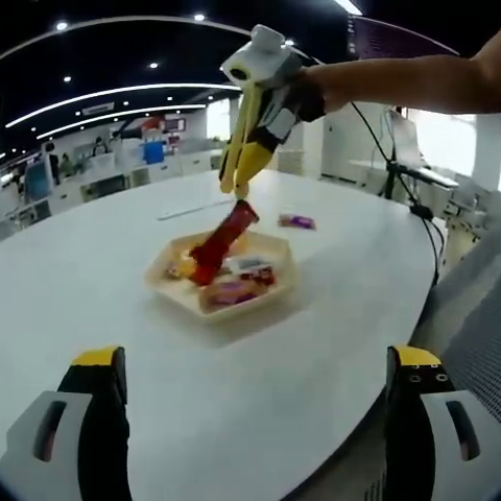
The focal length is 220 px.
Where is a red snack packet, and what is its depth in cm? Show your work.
Pixel: (219, 236)
Endpoints: (193, 277), (248, 203)
Apparent size = sqrt((248 - 193)^2 + (277 - 203)^2) = 92 px
Actual size: about 12.1 cm
Depth = focal length * actual size / apparent size = 220 * 12.1 / 92 = 28.9 cm
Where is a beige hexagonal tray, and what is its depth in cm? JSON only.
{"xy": [162, 280], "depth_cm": 29.6}
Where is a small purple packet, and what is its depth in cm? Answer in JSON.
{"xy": [295, 221], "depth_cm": 48.0}
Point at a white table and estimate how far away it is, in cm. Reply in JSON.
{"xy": [70, 292], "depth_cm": 27.2}
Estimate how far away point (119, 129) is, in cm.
468.3
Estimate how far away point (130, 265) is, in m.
0.35
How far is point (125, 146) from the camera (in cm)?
194.0
